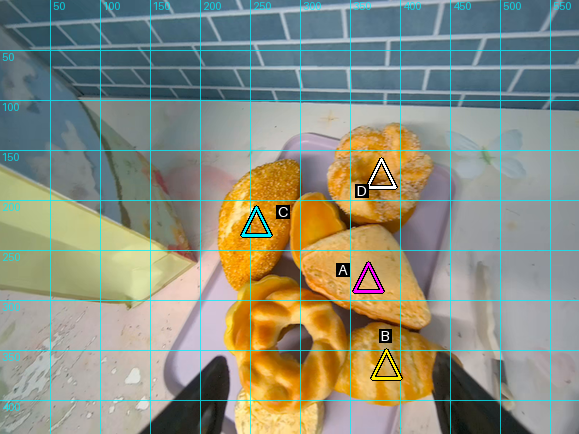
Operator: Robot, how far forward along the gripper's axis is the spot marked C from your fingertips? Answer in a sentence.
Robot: Along where the gripper points, the separation between its tips and the spot marked C is 20.1 cm.
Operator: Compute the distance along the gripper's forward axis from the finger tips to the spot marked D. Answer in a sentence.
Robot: Along where the gripper points, the separation between its tips and the spot marked D is 22.7 cm.
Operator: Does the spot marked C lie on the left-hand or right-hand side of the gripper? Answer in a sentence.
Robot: Measured against the claw, the spot marked C lies left.
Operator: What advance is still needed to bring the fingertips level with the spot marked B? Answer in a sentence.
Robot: Ignoring sideways offset, the spot marked B is ahead of the fingertips along the gripper's pointing direction by 8.4 cm.
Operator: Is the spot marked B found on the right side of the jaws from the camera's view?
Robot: yes
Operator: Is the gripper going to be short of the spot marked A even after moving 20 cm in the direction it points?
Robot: no
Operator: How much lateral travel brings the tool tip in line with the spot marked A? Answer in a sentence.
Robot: The TCP must translate sideways to align with the spot marked A, by 4.7 cm to the right.
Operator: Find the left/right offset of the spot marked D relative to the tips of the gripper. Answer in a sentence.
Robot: The side offset from the fingertips to the spot marked D works out to 7.0 cm to the right.
